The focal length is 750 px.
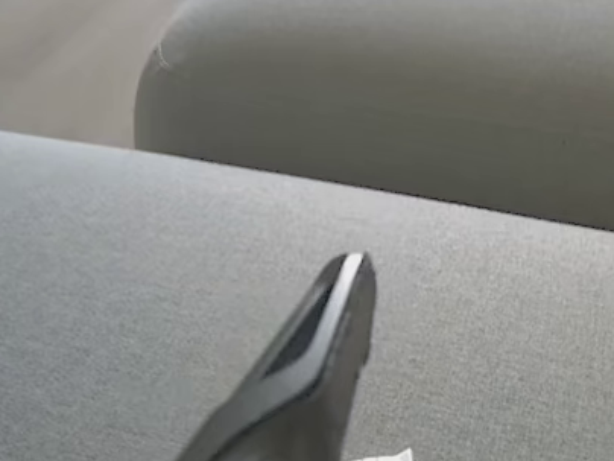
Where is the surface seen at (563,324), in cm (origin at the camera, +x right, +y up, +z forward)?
(11.0, -4.3, 31.8)

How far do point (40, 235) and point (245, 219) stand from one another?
0.333ft

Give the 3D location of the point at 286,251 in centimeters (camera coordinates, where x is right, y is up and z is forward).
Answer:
(-0.8, -1.0, 38.2)

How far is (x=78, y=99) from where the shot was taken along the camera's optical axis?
45.40 inches

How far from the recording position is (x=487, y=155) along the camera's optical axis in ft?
1.628

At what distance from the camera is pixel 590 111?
0.462 metres

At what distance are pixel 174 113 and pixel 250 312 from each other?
28.6 cm

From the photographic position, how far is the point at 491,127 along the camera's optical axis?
49.0 cm

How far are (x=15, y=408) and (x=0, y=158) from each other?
184 mm

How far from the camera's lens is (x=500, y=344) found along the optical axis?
318 mm

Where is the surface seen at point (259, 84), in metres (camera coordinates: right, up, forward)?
(-0.034, 0.106, 0.565)

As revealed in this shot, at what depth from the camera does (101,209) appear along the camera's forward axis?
0.430m

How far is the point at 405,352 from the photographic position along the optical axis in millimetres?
324

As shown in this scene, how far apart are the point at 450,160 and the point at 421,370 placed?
223mm

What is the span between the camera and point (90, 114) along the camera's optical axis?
112.5cm

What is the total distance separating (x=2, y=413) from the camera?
0.346 m

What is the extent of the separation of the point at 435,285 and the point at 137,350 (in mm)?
130
